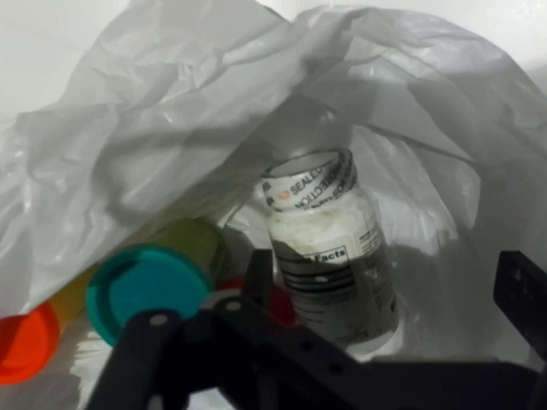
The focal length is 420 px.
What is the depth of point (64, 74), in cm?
19.1
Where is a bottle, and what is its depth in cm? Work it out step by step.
Location: (327, 255)
Endpoints: (304, 155), (355, 342)
Size in the image = √((355 − 304)² + (342 − 155)²) = 194 px
Actual size ≈ 8.1 cm
Distance from the camera = focal length × actual size / size in the image = 420 × 8.1 / 194 = 17.5 cm
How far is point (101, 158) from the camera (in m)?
0.131
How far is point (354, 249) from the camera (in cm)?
16.4
